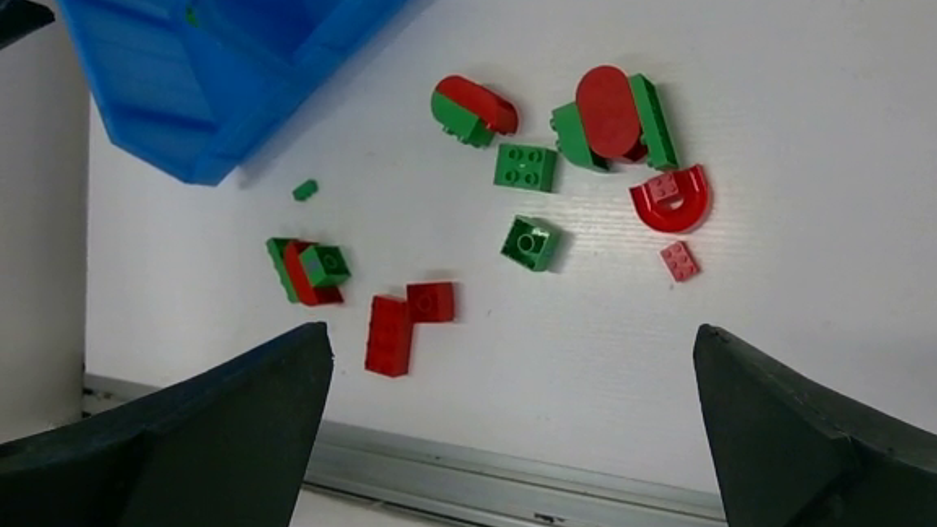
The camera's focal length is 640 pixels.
Lateral offset, tool tip to the red lego at pixel (431,301), in inches?
left by 3.0
I need the approach-axis distance from the fingertips to the small green brick at pixel (522,165). (in inches) Number only.
10.6
Could you work out how far sideways the hand must move to line up with the green lego at pixel (532,238), in inches?
right by 0.1
The red lego at pixel (431,301) — how far ahead of the fingertips along the approach axis, in inches? Number only.
8.4
